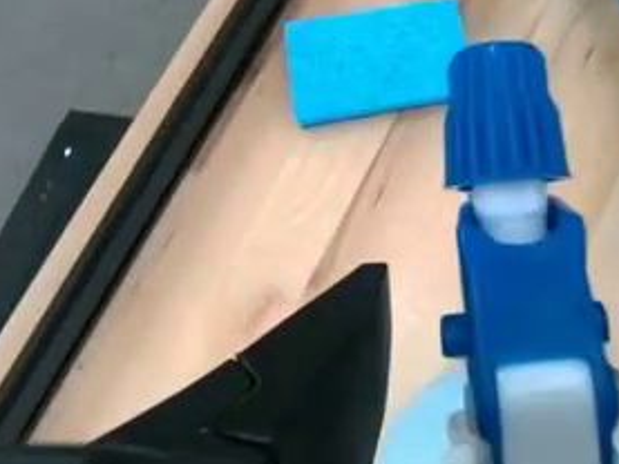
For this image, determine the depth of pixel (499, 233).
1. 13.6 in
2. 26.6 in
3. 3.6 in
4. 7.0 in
3
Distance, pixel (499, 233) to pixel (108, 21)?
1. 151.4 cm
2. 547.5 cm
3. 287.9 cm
1
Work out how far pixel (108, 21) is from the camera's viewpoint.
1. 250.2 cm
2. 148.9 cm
2
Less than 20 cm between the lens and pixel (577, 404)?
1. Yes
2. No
1
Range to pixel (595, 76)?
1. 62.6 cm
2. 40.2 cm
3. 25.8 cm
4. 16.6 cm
2
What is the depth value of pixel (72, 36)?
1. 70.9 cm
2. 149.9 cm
2
